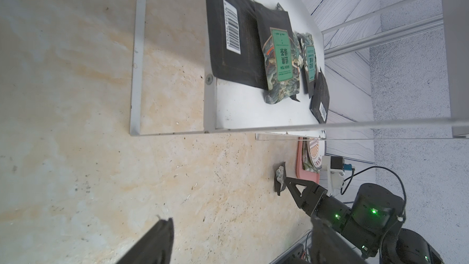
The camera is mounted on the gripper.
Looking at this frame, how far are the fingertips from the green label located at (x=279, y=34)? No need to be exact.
17 cm
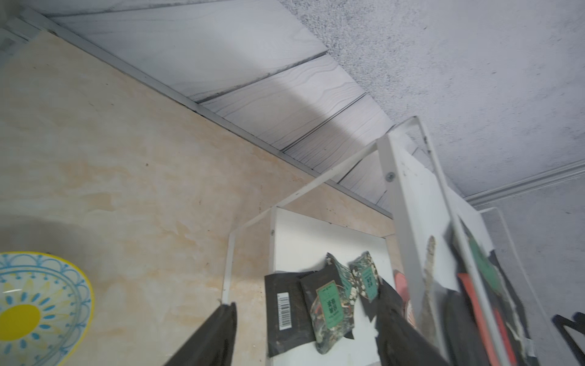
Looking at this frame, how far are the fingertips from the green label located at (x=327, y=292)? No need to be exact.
20 cm
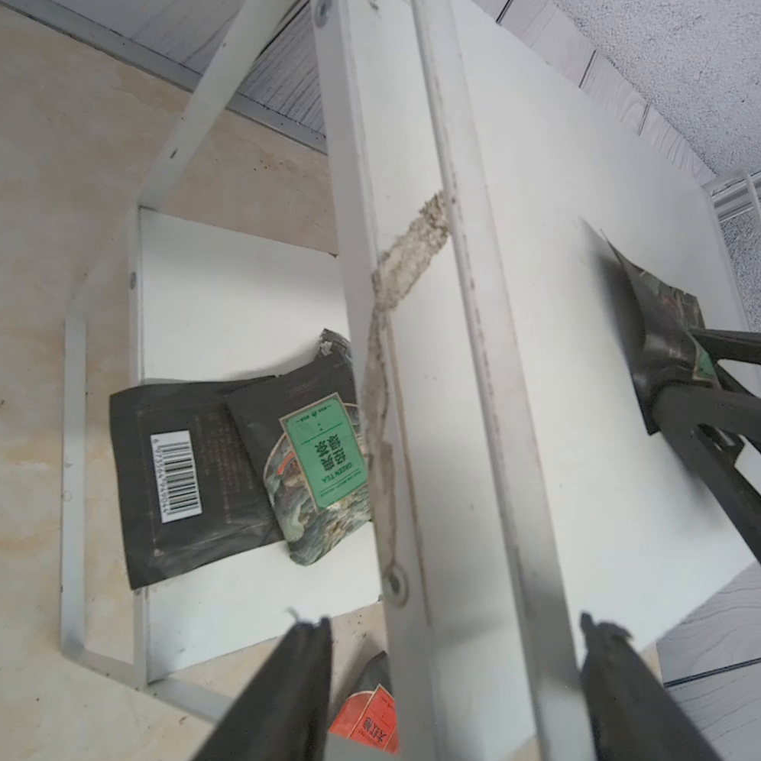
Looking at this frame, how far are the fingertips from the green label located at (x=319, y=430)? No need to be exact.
19 cm
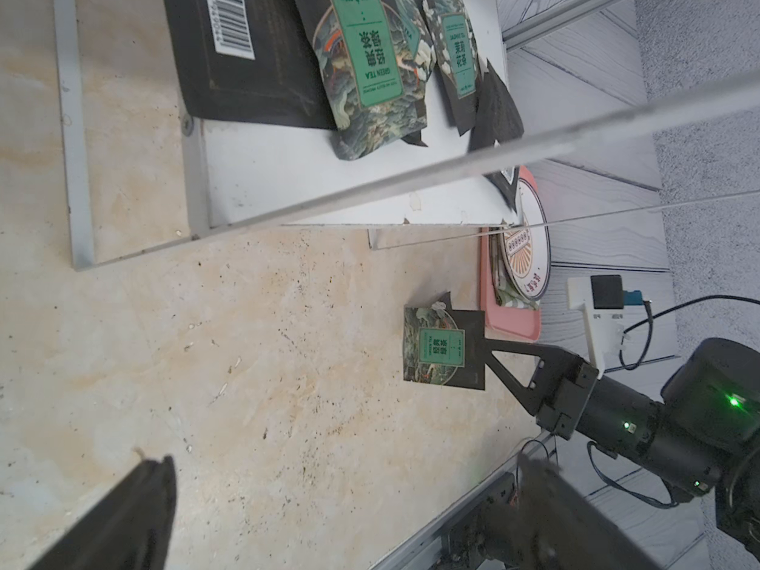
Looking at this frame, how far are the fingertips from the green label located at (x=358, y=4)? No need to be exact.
18 cm
